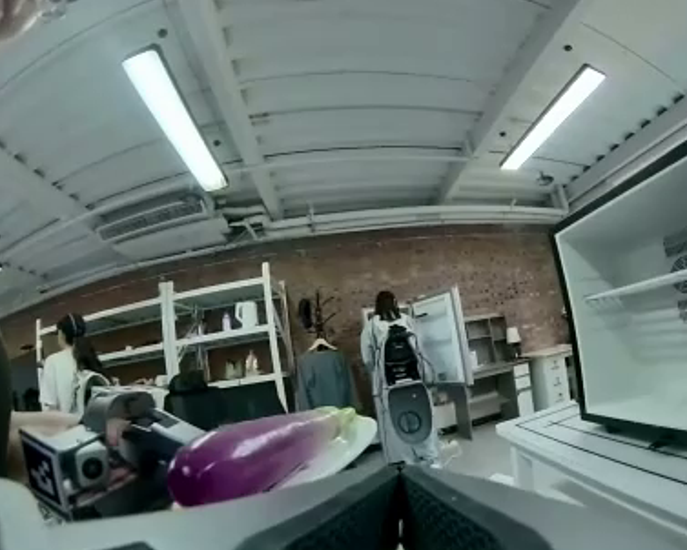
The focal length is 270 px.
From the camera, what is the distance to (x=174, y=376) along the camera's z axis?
2.082 meters

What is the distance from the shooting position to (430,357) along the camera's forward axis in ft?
7.415

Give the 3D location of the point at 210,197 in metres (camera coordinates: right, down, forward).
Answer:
(-1.347, -0.801, 2.803)

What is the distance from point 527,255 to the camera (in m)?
3.370

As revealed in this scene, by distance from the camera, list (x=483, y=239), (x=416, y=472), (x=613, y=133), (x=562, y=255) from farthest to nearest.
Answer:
(x=483, y=239) > (x=613, y=133) > (x=562, y=255) > (x=416, y=472)

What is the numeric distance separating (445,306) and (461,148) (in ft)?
5.496

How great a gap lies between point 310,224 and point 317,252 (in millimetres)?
372

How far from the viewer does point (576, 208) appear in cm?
308.2

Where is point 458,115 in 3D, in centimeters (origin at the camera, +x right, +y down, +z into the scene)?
(93.8, -146.1, 222.5)

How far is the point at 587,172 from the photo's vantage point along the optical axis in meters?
2.771

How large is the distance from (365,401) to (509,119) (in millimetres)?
3130

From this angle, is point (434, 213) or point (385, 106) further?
point (434, 213)

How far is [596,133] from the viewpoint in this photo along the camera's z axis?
7.044 ft

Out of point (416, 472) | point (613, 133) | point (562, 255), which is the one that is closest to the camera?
point (416, 472)

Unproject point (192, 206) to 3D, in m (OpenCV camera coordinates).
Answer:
(-1.489, -0.698, 2.700)

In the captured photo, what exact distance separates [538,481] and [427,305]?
1.907m

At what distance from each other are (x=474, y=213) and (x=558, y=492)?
10.750ft

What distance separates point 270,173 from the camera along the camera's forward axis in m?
2.816

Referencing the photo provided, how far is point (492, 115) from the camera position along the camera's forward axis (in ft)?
6.675

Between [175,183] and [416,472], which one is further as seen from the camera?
[175,183]

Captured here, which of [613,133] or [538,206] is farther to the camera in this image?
[538,206]

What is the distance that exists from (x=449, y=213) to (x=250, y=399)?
2.914 meters

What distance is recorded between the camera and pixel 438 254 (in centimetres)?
338.0
